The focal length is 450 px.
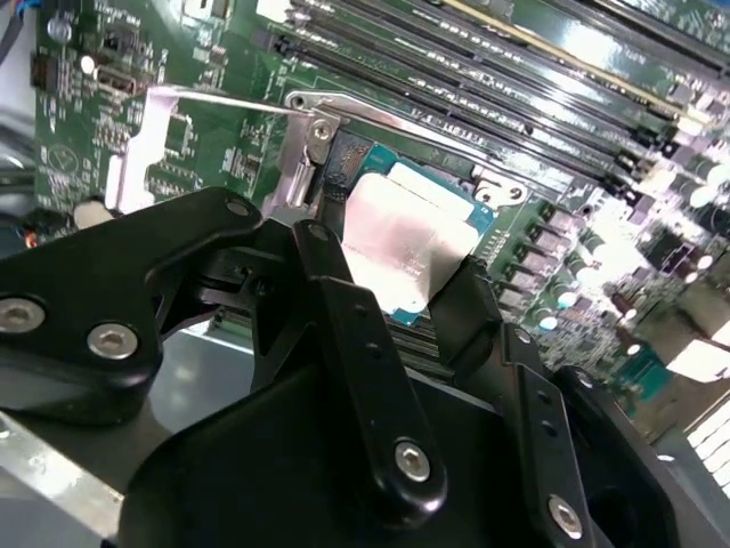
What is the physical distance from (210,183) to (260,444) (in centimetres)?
15.0

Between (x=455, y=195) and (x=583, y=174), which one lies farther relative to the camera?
(x=583, y=174)

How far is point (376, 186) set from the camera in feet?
0.442

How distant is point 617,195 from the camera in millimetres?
170

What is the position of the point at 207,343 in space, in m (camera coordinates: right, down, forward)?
(-0.076, 0.035, 0.221)

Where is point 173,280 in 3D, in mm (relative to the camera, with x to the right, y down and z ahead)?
(-37, 2, 87)

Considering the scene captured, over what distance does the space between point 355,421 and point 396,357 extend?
0.059 feet

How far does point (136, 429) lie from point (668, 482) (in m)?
0.096

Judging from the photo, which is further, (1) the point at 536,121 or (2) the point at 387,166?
(1) the point at 536,121

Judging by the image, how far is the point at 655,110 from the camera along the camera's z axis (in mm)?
163

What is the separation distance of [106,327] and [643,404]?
0.248 metres

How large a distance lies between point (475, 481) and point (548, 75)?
145 mm

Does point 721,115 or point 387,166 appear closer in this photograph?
point 387,166

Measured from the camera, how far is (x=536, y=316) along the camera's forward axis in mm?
211

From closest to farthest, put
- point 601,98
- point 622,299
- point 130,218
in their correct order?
point 130,218 → point 601,98 → point 622,299

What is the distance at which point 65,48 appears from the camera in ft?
0.540

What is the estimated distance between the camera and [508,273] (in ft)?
0.666

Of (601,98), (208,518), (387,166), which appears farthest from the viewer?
(601,98)

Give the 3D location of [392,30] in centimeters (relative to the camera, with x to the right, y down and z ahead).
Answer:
(1.0, -8.3, 15.4)

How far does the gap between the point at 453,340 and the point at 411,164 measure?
0.179 ft

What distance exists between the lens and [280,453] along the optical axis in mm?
61

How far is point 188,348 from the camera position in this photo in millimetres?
213

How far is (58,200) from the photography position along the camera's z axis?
19.6 centimetres
